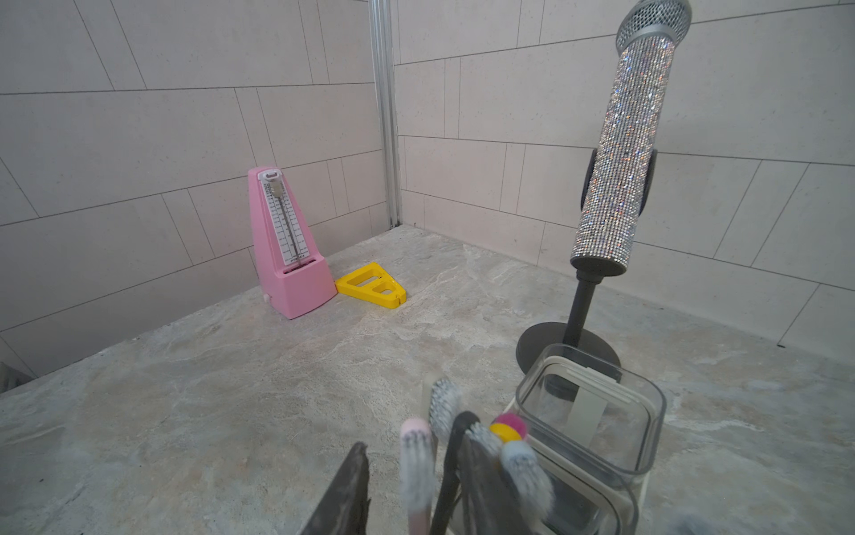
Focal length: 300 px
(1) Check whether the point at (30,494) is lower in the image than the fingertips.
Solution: yes
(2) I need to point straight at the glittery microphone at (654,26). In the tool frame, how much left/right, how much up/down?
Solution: right 189 millimetres and up 152 millimetres
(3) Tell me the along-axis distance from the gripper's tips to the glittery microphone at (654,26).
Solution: 238 millimetres
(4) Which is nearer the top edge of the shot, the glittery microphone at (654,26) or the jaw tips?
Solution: the glittery microphone at (654,26)
